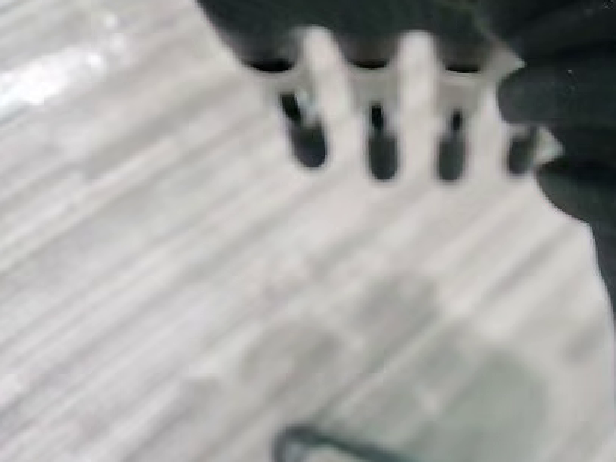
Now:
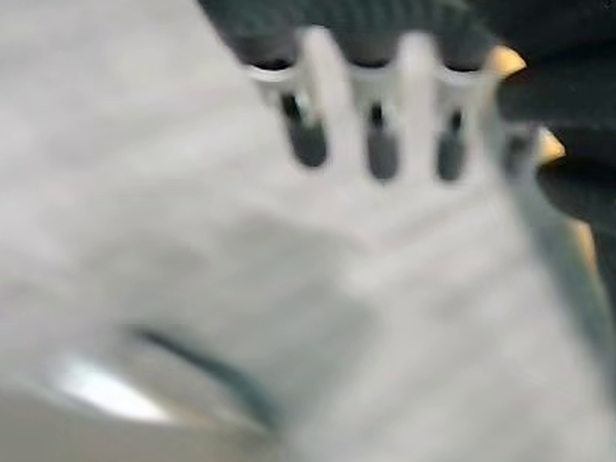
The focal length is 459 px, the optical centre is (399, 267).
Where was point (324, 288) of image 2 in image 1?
[454, 351]
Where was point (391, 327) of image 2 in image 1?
[532, 378]
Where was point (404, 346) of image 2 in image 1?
[552, 395]
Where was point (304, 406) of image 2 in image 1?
out of view
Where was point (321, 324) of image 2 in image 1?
[460, 390]
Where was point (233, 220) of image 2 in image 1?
[354, 304]
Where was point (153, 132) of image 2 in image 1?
[269, 242]
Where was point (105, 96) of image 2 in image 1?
[224, 221]
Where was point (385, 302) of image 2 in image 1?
[519, 352]
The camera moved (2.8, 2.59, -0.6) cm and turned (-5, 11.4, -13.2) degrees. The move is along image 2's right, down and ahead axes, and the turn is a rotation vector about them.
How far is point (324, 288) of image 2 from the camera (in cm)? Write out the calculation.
Same point in image 1: (454, 351)
Lens distortion: small
With the camera's turn undone = (454, 351) rotated by (5, -11.4, 13.2) degrees = (347, 310)
Disparity in x = 347 − 324 = 23 px
Pixels from centre = 347 − 399 = -52 px
Depth = (focal length × move right − pixels from centre × move ahead) / disparity = (459 × 2.8 − (-52) × (-0.6)) / 23 = (1285.2 − 31.2) / 23 = 1254 / 23 = 54.5 cm
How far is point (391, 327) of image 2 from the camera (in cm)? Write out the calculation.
Same point in image 1: (532, 378)
Lens distortion: small
With the camera's turn undone = (532, 378) rotated by (5, -11.4, 13.2) degrees = (414, 350)
Disparity in x = 414 − 391 = 23 px
Pixels from centre = 414 − 399 = 15 px
Depth = (focal length × move right − pixels from centre × move ahead) / disparity = (459 × 2.8 − 15 × (-0.6)) / 23 = (1285.2 − (-9)) / 23 = 1294.2 / 23 = 56.3 cm
